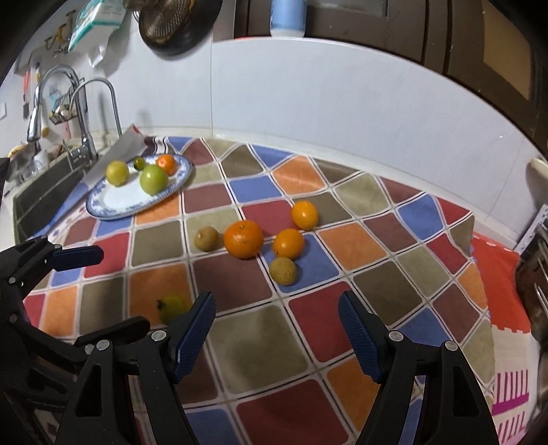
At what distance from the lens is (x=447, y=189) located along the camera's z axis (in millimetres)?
275

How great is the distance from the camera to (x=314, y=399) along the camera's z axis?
126 millimetres

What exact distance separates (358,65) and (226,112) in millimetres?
251

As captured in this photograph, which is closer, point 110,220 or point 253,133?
point 110,220

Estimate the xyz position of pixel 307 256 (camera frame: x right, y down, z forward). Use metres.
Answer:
(0.033, 0.024, 0.232)

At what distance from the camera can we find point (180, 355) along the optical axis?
6.5 centimetres

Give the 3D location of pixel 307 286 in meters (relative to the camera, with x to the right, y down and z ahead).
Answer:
(0.030, 0.051, 0.205)

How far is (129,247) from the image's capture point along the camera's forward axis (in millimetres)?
218

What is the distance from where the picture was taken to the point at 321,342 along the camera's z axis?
163mm

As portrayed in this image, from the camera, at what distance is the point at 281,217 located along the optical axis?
277 mm

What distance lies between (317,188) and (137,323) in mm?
305

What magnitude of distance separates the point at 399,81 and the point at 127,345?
1.281 feet

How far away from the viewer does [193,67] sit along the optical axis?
29.2 cm

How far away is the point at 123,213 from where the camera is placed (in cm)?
24.6

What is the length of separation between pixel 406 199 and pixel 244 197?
9.96 inches

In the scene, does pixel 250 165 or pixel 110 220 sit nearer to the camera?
pixel 110 220

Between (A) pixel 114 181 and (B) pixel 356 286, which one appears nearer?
(B) pixel 356 286

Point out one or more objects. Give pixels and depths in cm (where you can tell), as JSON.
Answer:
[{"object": "sink", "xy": [38, 184]}, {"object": "yellow-green tomato", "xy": [173, 306], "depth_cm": 15.1}]
